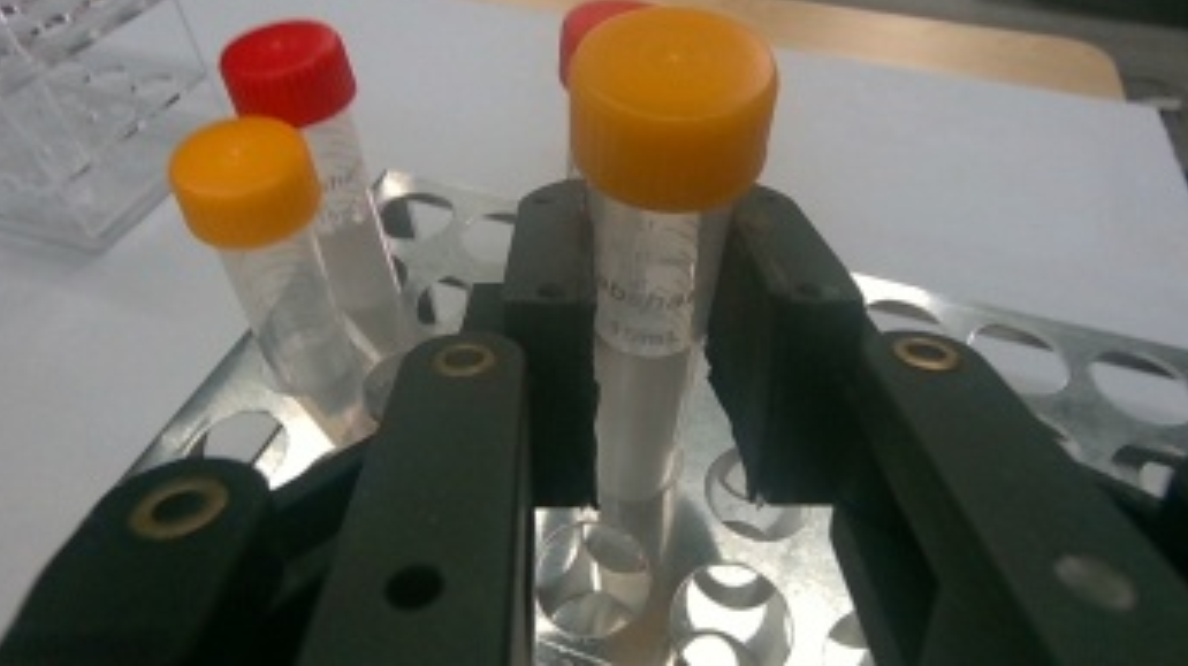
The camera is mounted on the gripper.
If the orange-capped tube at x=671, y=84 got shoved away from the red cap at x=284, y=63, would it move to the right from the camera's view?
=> yes
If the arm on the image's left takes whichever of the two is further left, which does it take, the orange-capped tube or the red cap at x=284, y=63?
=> the red cap
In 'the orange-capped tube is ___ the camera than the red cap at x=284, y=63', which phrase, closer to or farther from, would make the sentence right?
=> closer to
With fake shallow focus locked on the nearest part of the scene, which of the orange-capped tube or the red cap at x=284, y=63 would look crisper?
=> the orange-capped tube
